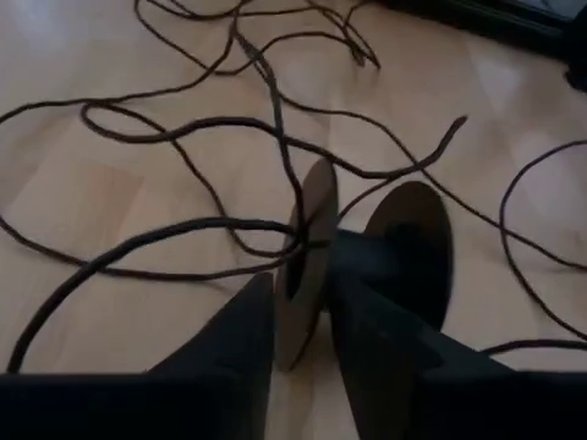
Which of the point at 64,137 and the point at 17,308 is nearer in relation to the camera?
the point at 17,308

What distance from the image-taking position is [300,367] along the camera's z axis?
144 millimetres

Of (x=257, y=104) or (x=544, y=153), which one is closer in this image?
(x=257, y=104)

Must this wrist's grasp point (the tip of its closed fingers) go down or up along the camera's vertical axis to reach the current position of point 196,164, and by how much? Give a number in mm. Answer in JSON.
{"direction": "up", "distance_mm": 48}

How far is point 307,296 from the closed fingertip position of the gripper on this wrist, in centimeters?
0.5

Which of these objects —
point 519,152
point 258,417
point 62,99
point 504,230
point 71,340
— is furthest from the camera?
point 519,152

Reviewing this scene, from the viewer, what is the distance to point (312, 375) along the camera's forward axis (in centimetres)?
14.3

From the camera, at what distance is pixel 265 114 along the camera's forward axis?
0.770 feet

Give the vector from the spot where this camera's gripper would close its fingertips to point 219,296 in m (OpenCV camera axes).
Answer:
(-0.032, 0.010, 0.043)

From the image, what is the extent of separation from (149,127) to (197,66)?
0.226 feet

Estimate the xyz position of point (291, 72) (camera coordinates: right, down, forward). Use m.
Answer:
(-0.002, -0.101, 0.272)

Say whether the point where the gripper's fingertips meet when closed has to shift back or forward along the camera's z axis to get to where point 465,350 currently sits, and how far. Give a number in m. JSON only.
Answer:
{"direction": "back", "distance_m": 0.043}

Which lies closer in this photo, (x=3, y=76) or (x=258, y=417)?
(x=258, y=417)

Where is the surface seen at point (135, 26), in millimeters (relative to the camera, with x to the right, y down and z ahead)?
(-106, -130, 258)

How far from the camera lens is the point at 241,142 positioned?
8.39 inches

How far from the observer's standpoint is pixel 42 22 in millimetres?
234

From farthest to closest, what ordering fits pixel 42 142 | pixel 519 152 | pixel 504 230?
1. pixel 519 152
2. pixel 504 230
3. pixel 42 142

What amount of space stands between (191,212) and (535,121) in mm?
287

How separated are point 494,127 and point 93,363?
11.65 inches

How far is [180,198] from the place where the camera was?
178 millimetres

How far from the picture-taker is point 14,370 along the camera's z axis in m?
0.116

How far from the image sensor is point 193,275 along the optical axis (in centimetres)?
15.4

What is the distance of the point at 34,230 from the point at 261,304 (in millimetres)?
116

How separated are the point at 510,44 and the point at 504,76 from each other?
3.13 inches

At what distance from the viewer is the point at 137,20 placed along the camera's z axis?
0.265m

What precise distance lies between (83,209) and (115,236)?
19 mm

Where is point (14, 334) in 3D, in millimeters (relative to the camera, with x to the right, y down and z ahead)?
(-92, 38, 124)
